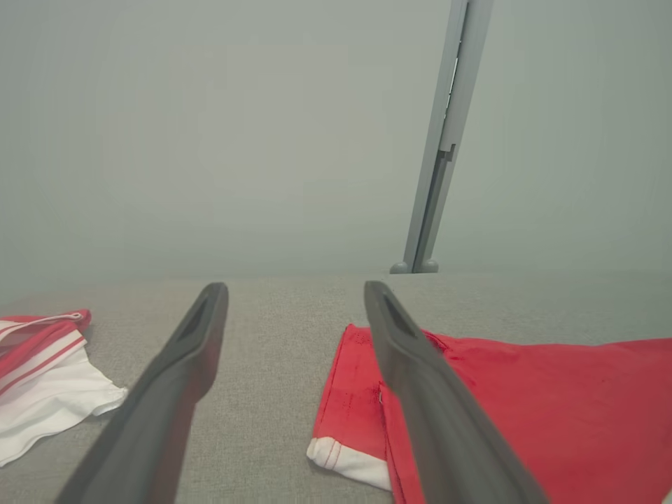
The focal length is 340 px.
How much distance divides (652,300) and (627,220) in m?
0.51

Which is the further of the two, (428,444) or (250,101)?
(250,101)

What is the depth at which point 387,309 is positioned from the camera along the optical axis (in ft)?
0.31

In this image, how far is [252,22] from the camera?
543 millimetres

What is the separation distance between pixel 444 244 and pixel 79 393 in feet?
2.44

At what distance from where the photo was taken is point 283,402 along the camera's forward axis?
10.33 inches

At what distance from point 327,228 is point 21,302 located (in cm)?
52.1

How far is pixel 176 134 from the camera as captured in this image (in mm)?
585

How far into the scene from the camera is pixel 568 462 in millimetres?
218

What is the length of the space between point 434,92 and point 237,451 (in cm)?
65.9

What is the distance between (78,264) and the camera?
25.21 inches

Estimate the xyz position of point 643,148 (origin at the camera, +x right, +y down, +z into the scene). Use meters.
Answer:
(0.669, -0.225, 0.795)

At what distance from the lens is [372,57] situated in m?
0.61

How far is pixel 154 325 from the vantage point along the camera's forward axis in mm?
339

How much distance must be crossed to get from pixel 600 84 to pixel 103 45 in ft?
2.94

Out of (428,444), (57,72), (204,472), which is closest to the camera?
(428,444)

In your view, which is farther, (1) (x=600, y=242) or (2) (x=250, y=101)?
(1) (x=600, y=242)

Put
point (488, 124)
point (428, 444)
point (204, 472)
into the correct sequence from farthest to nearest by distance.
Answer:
1. point (488, 124)
2. point (204, 472)
3. point (428, 444)

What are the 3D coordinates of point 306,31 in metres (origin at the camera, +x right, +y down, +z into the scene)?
(-0.049, -0.358, 0.567)

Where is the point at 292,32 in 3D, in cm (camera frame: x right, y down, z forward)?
(-7.1, -35.5, 56.2)

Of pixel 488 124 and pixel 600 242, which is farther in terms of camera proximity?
pixel 600 242

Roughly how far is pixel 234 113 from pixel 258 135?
0.178 feet

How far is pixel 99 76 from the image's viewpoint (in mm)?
519
